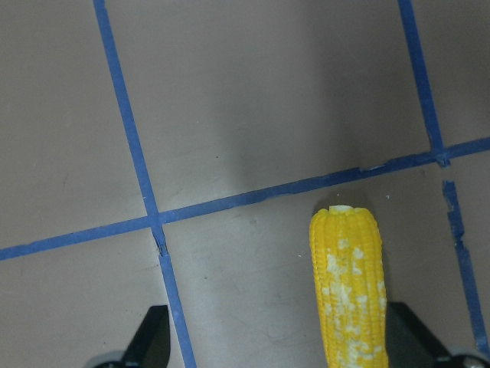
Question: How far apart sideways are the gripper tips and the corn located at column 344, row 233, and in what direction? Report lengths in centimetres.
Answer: right 5 cm

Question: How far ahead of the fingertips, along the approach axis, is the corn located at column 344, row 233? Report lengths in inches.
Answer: 3 in

